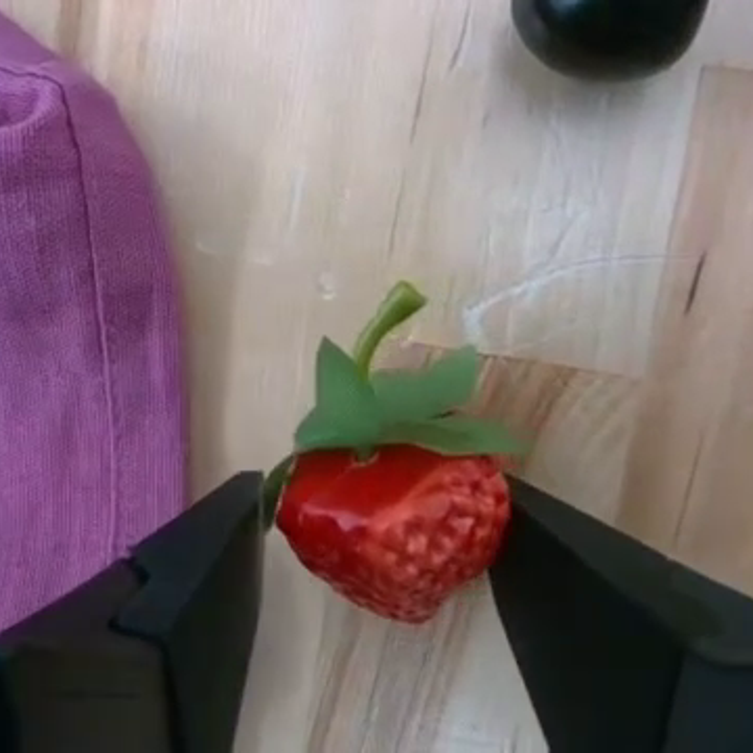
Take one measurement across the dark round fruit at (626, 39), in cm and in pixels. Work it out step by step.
Actual span ≈ 2.4 cm
Endpoints: (521, 39), (693, 39)
Span in pixels = 693 - 521 = 172 px
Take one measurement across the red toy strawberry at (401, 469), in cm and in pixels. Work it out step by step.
Actual span ≈ 3.6 cm
Endpoints: (317, 382), (491, 563)
Span in pixels = √((491 - 317)² + (563 - 382)²) = 251 px
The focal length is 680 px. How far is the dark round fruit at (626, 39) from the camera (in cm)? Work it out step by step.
Depth = focal length · actual span / span in pixels = 680 · 2.4 / 172 = 9.5 cm
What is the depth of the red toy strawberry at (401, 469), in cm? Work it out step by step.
Depth = focal length · actual span / span in pixels = 680 · 3.6 / 251 = 9.8 cm
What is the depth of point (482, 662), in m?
0.121
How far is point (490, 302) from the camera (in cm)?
11.6
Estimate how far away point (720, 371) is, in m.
0.113
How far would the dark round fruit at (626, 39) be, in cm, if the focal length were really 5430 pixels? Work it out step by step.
Depth = focal length · actual span / span in pixels = 5430 · 2.4 / 172 = 75.8 cm
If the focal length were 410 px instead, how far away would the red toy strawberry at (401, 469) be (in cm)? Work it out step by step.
Depth = focal length · actual span / span in pixels = 410 · 3.6 / 251 = 5.9 cm
